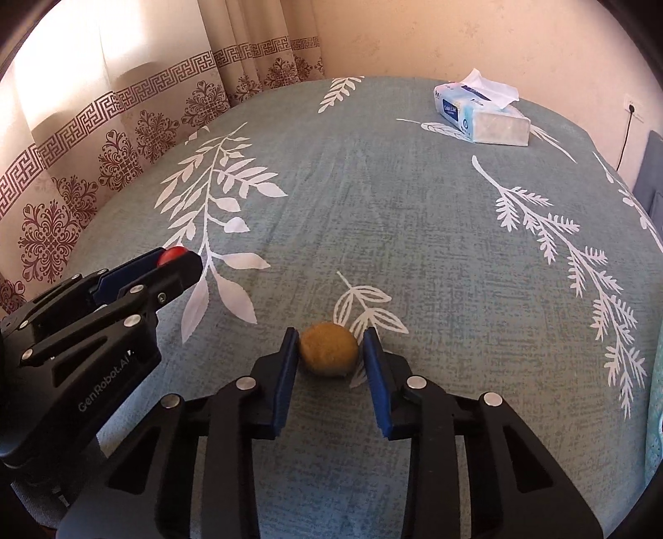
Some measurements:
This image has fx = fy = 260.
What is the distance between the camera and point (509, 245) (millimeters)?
147 mm
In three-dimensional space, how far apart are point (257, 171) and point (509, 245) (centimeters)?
25.1 cm
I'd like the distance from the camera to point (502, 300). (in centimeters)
12.5 cm
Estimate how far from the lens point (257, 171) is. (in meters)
0.259 m
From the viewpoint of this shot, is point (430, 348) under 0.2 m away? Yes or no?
Yes
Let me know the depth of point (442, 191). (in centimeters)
19.0 cm
